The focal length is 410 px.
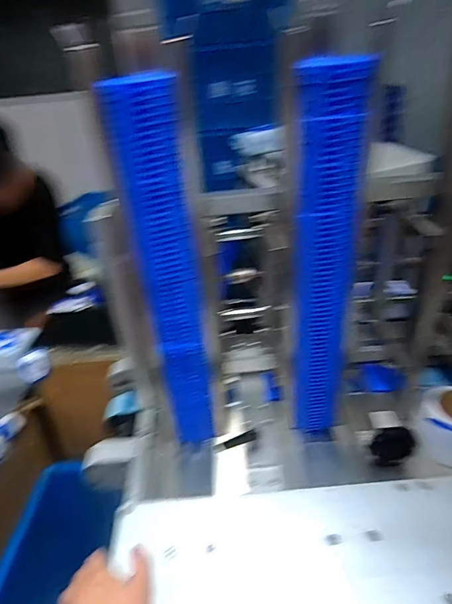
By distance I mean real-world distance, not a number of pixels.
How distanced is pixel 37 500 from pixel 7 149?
1.031m

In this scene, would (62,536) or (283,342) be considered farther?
(62,536)

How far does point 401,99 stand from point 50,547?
1963 millimetres

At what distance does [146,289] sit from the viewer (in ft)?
1.764

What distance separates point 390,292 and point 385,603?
0.443m

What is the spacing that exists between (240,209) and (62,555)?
3.529 ft

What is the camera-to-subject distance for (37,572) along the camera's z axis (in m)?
1.038

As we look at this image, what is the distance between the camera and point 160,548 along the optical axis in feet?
1.658

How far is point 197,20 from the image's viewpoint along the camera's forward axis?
7.373 ft

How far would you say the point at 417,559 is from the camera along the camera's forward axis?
0.508 meters

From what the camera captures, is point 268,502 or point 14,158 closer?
point 268,502

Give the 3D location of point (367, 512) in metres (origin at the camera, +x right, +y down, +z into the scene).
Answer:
(0.186, 0.276, 0.538)

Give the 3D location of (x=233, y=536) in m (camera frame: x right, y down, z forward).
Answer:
(0.010, 0.297, 0.519)

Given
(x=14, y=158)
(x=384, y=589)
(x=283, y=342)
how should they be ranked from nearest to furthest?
(x=384, y=589) → (x=283, y=342) → (x=14, y=158)

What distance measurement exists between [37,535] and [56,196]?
1.047m

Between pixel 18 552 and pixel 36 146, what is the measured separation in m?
1.148

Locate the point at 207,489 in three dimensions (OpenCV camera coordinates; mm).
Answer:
(-29, 301, 658)

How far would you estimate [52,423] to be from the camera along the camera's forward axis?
1.179 metres

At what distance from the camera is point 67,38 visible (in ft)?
1.266

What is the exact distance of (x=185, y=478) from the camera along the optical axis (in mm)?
663

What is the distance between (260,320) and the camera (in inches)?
29.86

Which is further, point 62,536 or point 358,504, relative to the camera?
point 62,536

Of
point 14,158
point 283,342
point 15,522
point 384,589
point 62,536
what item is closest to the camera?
point 384,589
